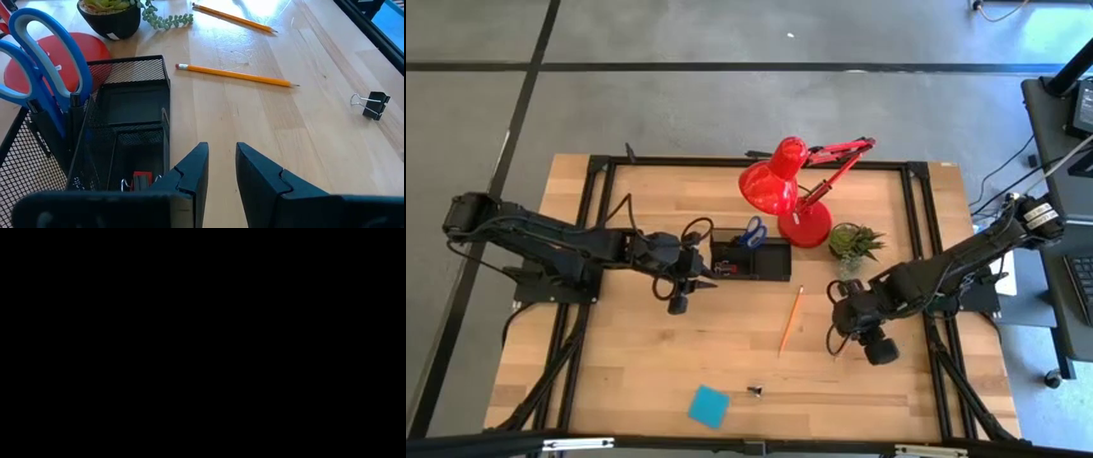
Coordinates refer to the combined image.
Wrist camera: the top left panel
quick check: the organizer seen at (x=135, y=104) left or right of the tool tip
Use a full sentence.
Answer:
In this image, the organizer seen at (x=135, y=104) sits on the gripper's left.
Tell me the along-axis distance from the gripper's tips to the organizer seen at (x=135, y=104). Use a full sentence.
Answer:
To be level with the organizer seen at (x=135, y=104), the gripper must still advance 175 mm.
